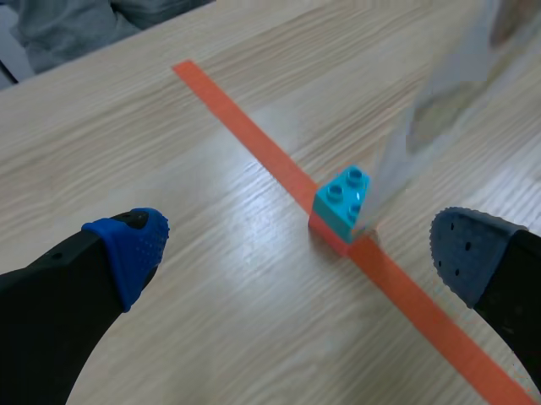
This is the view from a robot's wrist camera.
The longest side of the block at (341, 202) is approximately 4 centimeters.
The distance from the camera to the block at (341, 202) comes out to 19 centimeters.
